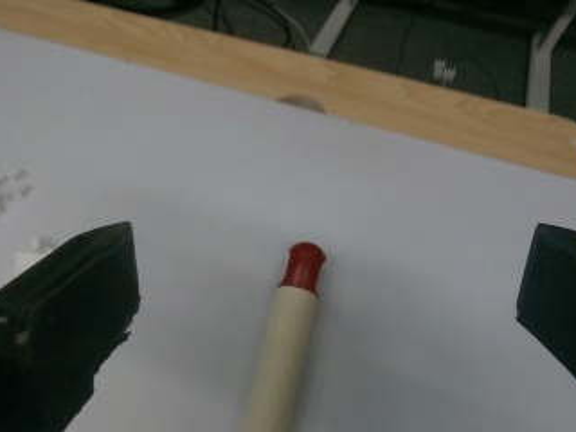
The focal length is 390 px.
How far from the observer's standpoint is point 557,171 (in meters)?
0.316

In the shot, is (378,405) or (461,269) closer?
(378,405)

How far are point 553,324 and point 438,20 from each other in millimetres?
1794

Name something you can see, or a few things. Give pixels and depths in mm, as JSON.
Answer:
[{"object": "brush", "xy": [290, 346], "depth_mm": 193}]

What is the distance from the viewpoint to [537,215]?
266 mm

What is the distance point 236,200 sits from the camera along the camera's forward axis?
0.853ft

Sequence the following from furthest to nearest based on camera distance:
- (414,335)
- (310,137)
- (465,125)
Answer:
(465,125) → (310,137) → (414,335)

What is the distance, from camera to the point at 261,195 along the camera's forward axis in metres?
0.264

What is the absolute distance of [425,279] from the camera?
0.234m

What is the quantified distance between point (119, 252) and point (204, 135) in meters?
0.226

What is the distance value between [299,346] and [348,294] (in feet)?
0.158

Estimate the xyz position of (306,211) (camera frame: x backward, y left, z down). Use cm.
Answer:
(-25.9, -1.2, -0.3)

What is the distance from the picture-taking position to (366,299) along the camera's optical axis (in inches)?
8.89

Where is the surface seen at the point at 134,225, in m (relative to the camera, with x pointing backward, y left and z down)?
(-0.246, 0.097, 0.006)

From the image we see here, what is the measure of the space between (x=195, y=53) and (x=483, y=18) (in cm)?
164.1

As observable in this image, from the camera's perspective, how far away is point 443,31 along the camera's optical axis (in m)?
1.535

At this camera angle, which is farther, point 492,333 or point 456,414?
point 492,333

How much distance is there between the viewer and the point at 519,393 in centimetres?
20.1
